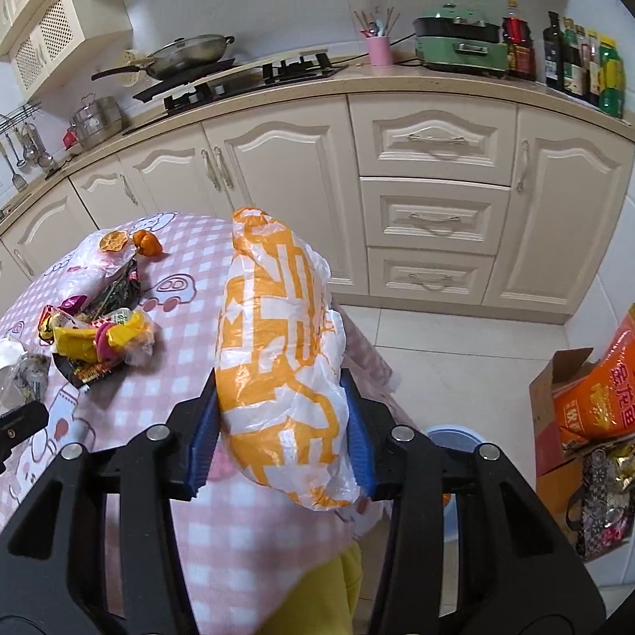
To grasp the orange-and-white bag, the gripper must open about 1.9 inches.
Measured from the camera, the orange-and-white bag is 4.1 inches away.
Measured from the camera, the round pale-blue plastic bin is 20.0 inches away.
